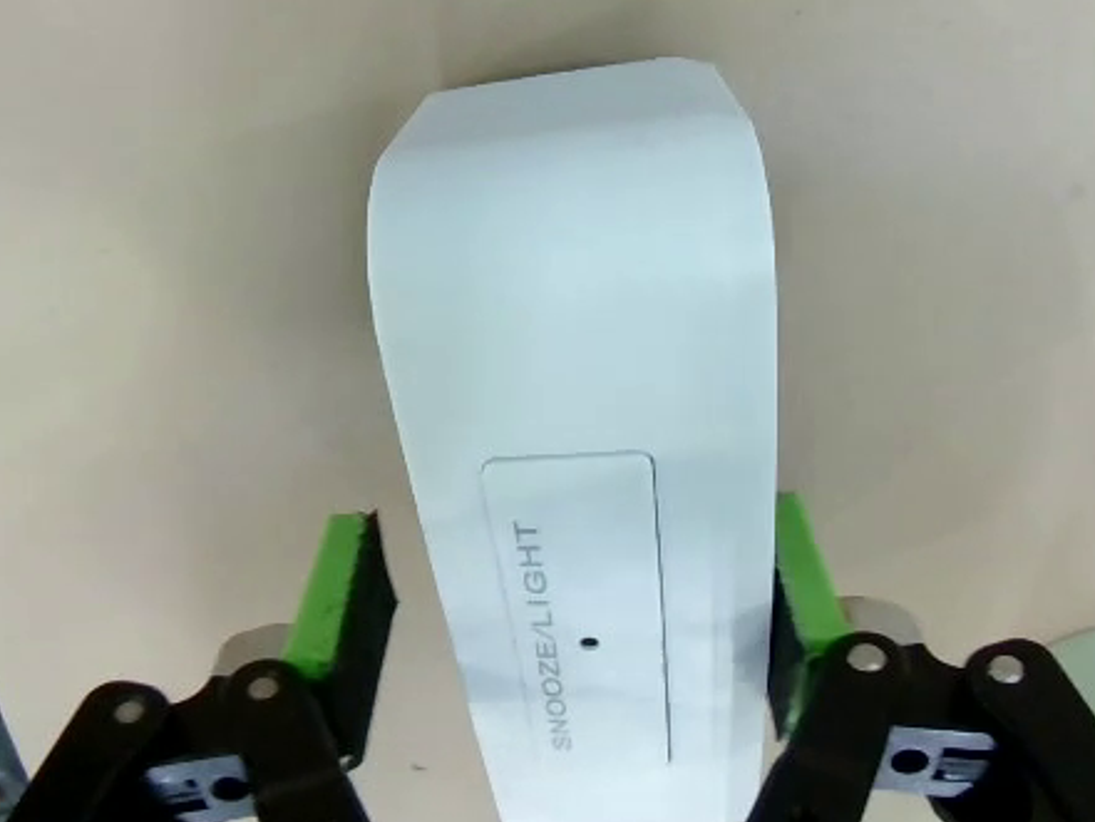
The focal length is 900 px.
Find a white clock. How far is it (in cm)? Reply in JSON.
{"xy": [572, 269], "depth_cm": 9.7}
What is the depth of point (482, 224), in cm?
9.9
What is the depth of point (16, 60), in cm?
16.0
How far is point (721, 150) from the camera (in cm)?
9.8
